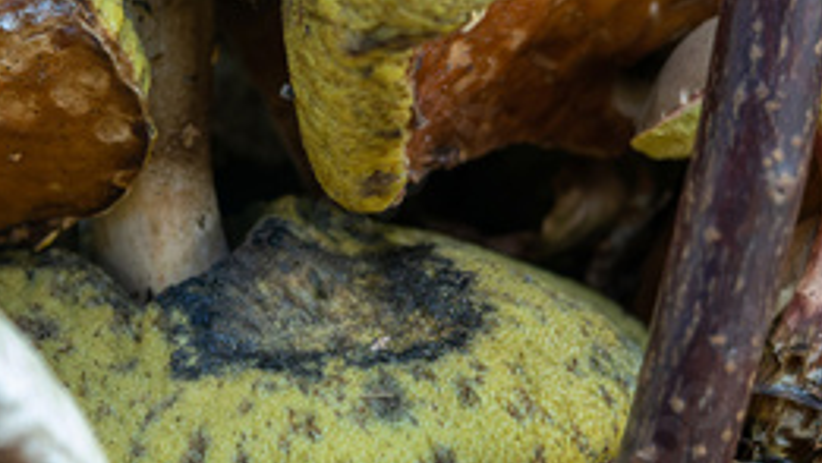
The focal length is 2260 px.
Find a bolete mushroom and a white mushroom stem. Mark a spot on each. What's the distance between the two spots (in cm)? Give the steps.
Bolete mushroom: at (332, 392), depth ≈ 30.4 cm
White mushroom stem: at (181, 143), depth ≈ 33.5 cm
Gap across the image ≈ 3.9 cm
Depth gap = 33.5 - 30.4 = 3.1 cm
Total distance = √(gap across the image² + depth gap²) = √(3.9² + 3.1²) = 5.0 cm
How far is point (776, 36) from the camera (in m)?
0.273
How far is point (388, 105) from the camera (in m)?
0.286
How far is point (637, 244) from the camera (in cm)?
36.6
